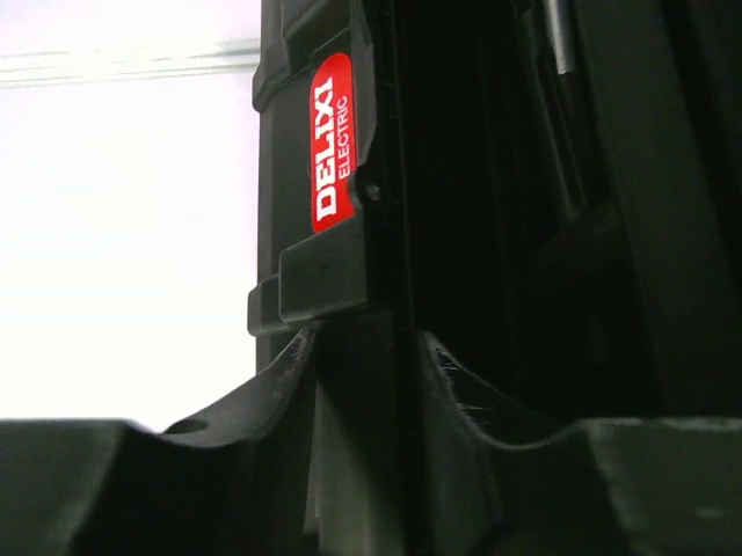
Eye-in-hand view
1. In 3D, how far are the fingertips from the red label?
Looks like 8.0 cm.
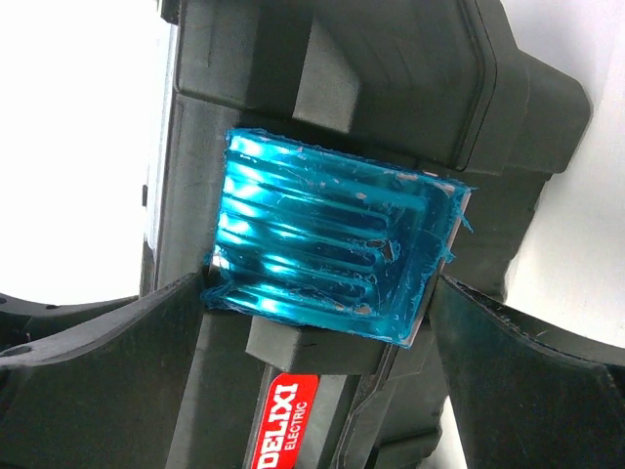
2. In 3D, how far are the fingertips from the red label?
Looks like 10.7 cm.
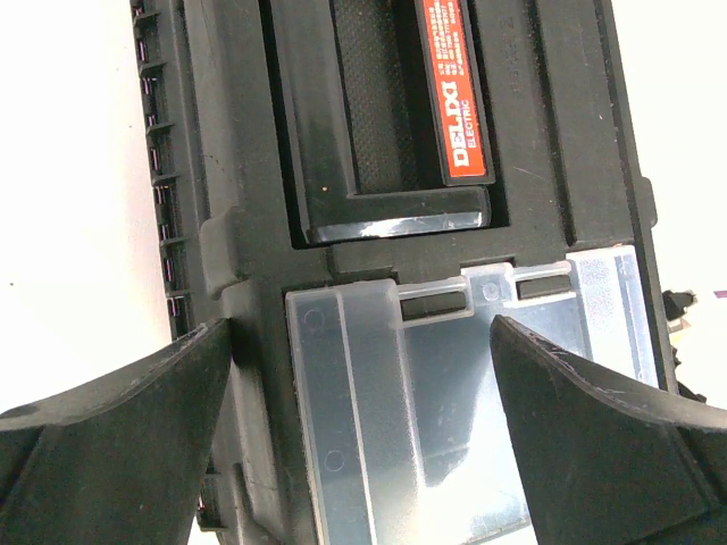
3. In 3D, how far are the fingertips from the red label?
Looks like 11.2 cm.
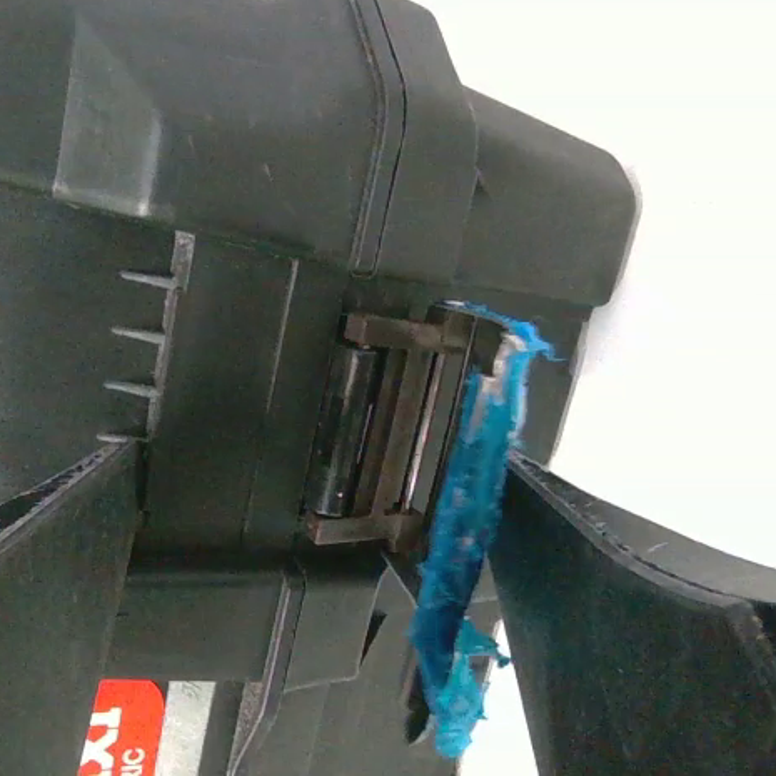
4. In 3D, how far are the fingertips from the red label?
Looks like 9.9 cm.
